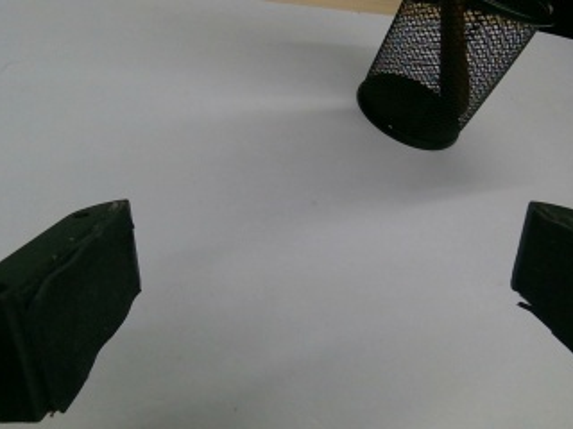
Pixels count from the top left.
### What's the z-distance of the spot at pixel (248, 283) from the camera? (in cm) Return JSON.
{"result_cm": 17.0}

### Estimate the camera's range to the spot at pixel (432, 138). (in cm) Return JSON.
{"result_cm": 26.5}

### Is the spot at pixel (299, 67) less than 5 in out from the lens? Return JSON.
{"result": false}

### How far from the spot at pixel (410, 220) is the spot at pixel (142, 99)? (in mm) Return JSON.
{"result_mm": 169}

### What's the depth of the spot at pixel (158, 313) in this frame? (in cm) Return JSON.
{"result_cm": 15.2}

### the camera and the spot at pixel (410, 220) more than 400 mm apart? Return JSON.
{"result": false}

